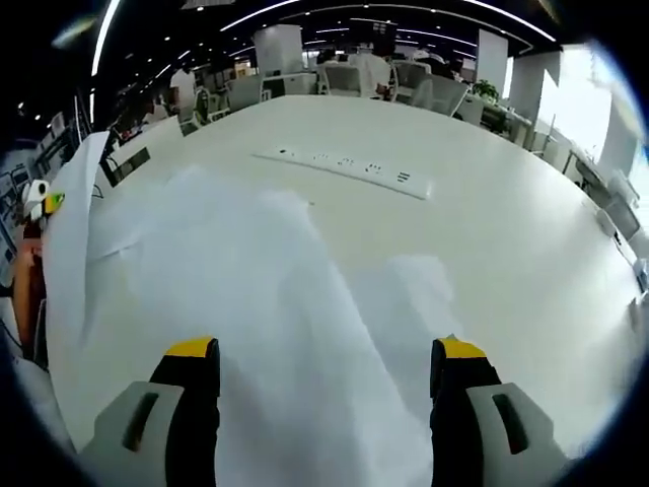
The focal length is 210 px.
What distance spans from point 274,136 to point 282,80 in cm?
347.2

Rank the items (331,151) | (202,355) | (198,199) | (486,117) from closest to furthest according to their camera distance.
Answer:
(202,355), (198,199), (331,151), (486,117)

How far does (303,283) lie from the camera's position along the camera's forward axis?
165 millimetres

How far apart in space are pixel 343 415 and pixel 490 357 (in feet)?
0.377

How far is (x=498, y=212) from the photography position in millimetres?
213

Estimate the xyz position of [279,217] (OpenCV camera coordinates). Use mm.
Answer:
(-48, -30, 219)

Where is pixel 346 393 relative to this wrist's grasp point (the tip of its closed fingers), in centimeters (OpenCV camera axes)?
(0.2, 3.5, -1.9)

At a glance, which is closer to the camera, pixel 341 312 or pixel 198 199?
pixel 341 312

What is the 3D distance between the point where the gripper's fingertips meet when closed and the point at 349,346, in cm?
1.2

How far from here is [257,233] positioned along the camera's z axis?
205 millimetres

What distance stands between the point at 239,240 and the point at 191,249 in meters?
0.059

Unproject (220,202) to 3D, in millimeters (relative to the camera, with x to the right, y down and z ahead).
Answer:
(-134, -57, 248)

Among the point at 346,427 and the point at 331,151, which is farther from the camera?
the point at 331,151

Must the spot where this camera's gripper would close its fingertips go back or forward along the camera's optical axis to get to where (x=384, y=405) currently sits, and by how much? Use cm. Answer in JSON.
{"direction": "back", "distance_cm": 2.7}

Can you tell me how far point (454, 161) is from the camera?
11.90 inches

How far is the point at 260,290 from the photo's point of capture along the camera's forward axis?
0.162 meters

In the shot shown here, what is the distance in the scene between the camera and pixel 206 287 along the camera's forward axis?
0.541 ft

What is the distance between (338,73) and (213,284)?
2.212 metres

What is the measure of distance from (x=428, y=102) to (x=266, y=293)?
106.9 cm

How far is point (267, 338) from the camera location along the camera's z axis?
13.6cm

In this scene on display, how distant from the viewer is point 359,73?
149.3 centimetres

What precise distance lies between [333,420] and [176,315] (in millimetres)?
149

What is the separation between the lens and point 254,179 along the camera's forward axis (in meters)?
0.279

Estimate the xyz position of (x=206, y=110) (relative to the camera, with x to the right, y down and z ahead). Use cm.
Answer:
(-135.6, -156.0, 179.6)

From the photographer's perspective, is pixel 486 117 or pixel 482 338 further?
pixel 486 117

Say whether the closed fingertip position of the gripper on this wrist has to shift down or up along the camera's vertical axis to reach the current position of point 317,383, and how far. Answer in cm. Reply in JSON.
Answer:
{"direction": "down", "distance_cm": 3.0}

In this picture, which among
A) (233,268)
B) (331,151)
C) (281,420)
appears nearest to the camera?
(281,420)
